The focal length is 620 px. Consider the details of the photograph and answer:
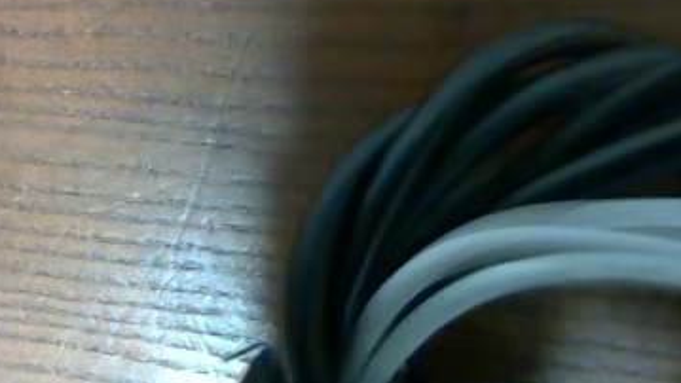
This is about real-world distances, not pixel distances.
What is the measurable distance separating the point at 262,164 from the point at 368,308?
0.03 metres

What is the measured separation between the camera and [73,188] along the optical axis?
100mm

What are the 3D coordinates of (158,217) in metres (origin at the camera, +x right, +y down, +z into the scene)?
(-0.029, 0.004, 0.098)

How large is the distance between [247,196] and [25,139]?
39 millimetres

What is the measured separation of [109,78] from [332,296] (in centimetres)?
4.8

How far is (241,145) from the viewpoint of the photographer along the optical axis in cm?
9.4

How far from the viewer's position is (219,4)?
3.51 inches

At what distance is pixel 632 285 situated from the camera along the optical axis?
0.09 m

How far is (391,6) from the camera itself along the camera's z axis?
0.09 metres

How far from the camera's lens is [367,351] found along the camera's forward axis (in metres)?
0.09

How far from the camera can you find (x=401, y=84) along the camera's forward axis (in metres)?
0.09

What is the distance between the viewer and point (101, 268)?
0.336ft

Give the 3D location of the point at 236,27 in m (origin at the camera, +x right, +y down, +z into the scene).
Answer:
(-0.015, -0.024, 0.090)

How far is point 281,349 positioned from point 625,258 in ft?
0.17

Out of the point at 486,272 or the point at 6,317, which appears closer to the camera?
the point at 486,272

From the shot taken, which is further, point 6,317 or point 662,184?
point 6,317

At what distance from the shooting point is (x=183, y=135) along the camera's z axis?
9.5cm

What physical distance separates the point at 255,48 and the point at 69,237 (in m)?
0.05

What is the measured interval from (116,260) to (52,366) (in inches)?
1.01

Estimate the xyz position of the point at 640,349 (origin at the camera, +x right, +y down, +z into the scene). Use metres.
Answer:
(0.043, 0.023, 0.091)
